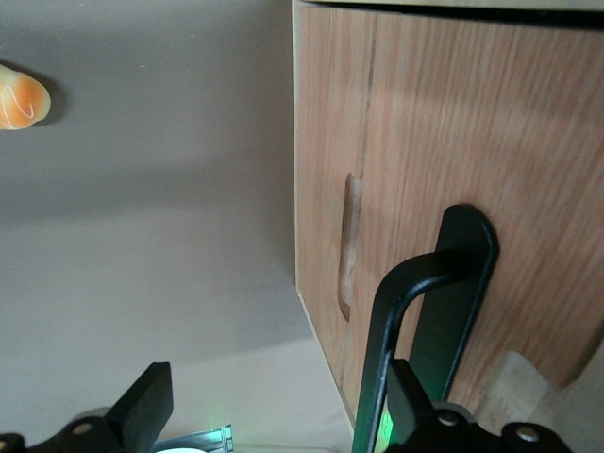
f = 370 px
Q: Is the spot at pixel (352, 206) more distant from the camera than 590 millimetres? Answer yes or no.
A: No.
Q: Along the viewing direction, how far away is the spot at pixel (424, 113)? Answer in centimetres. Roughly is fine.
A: 15 centimetres.
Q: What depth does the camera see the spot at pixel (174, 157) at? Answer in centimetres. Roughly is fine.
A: 35 centimetres.
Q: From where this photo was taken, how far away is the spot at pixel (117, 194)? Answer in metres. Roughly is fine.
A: 0.35 metres.
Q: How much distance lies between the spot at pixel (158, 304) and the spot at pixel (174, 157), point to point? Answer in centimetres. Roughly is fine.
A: 19 centimetres.
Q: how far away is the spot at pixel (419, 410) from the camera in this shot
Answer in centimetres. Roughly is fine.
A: 11 centimetres.
